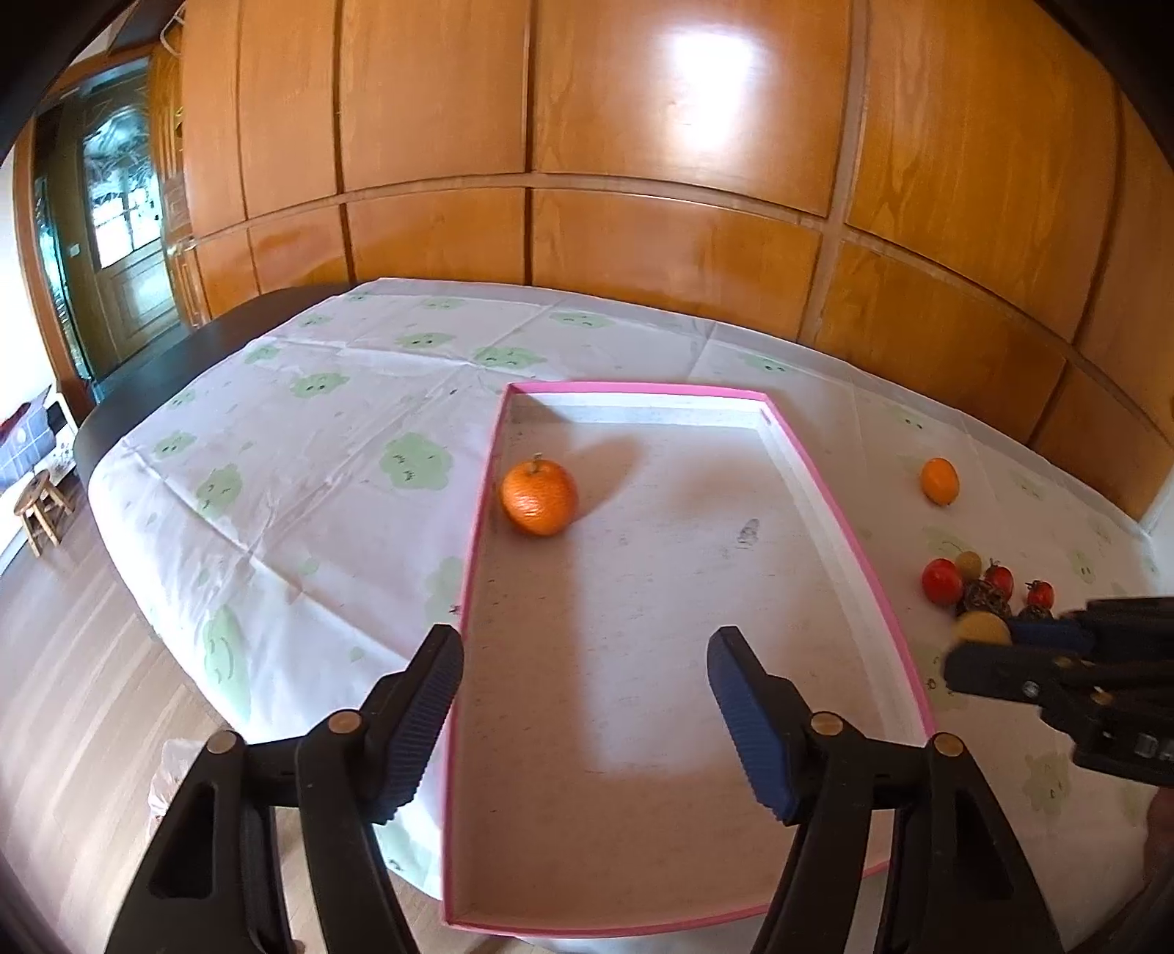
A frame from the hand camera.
**Question:** The orange near column 540, row 498 narrower than 60mm? Yes or no?
**Answer:** Yes

**Question:** Would a robot that picked up the pink-rimmed tray near column 601, row 809 and carried it to the orange near column 540, row 498 need to move it farther from the camera or closer to the camera?
**Answer:** Farther

**Question:** Considering only the vertical axis of the image, is the pink-rimmed tray near column 601, row 809 down or up from the orange near column 540, row 498?
**Answer:** Down

